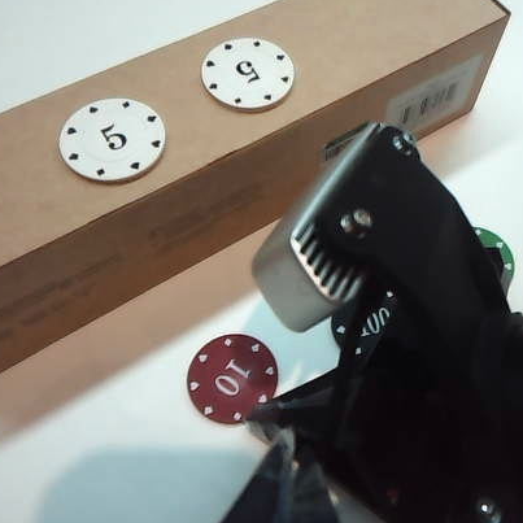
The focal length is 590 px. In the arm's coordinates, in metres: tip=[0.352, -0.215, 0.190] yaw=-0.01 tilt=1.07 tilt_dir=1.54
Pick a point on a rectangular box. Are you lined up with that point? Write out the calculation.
Rectangular box: pixel (38, 235)
Going straight down, the gripper lands: below the picture
Error right in the picture ≈ -0.097 m
Error up in the picture ≈ 0.090 m
Picture right, in the arm's axes = (cos(yaw), sin(yaw)) = (cos(-0.01), sin(-0.01)) = (1.000, -0.010)
Picture up, in the arm's axes = (-sin(yaw), cos(yaw)) = (0.010, 1.000)
Move = error right × picture right + error up × picture up = -0.097 × (1.000, -0.010) + 0.090 × (0.010, 1.000) = (-0.096, 0.091) m
New position = tip + move = (0.352, -0.215) + (-0.096, 0.091) = (0.256, -0.124) m
Length of the move = √((-0.096)² + 0.091²) = 0.132 m
Lined up (within 0.02 m)? 0.132 ≥ 0.02, so no
